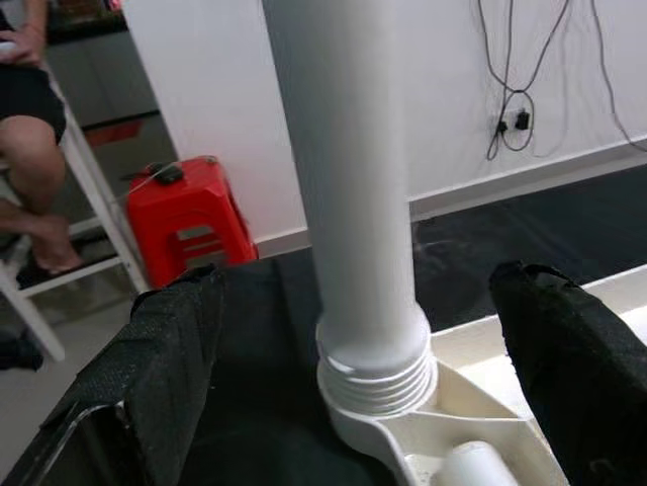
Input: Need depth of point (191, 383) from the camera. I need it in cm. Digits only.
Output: 7.8
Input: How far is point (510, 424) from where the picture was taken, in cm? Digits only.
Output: 17.8
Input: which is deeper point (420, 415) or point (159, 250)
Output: point (159, 250)
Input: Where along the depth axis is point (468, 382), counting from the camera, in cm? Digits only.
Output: 19.6
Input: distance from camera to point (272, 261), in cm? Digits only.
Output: 32.7
